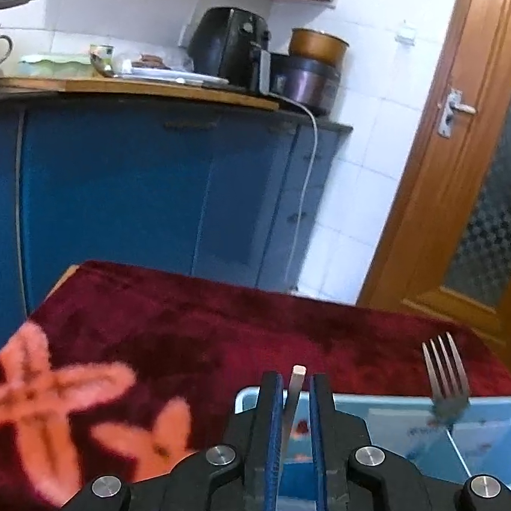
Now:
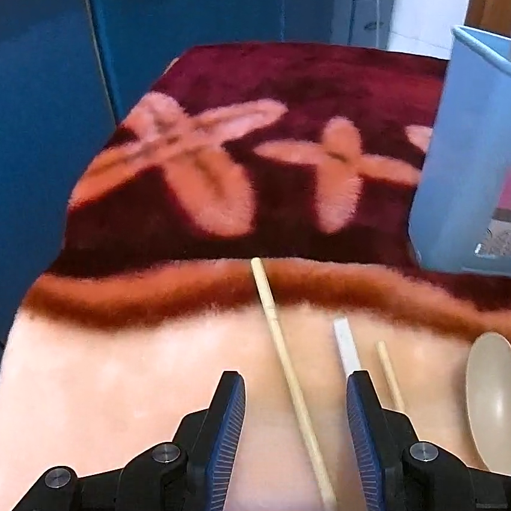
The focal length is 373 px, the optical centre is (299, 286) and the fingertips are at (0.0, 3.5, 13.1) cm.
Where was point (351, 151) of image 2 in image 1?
[175, 446]
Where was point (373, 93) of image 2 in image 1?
[225, 364]
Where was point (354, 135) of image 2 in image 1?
[184, 425]
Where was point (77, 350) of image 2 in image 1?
out of view
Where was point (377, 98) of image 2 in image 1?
[227, 372]
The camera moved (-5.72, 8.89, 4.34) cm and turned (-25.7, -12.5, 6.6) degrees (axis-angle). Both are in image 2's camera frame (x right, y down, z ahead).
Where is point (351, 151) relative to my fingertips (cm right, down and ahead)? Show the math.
In image 1: (175, 446)
Lens distortion: too large to triangulate
Depth by eye: about 22.7 cm
Right of the camera: about 3.3 cm
Down from the camera: about -8.7 cm
From the fingertips = (right, down, depth) - fingertips = (3.3, -8.7, 22.7) - (0.0, 3.5, 13.1) = (3.3, -12.2, 9.6) cm
Would the fingertips close on that exact spot? no
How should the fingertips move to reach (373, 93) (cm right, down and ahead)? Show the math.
In image 1: (225, 364)
Lens distortion: too large to triangulate
Depth by eye: about 28.3 cm
Right of the camera: about 6.3 cm
Down from the camera: about -16.5 cm
From the fingertips = (right, down, depth) - fingertips = (6.3, -16.5, 28.3) - (0.0, 3.5, 13.1) = (6.3, -20.0, 15.2) cm
Would the fingertips close on that exact spot? no
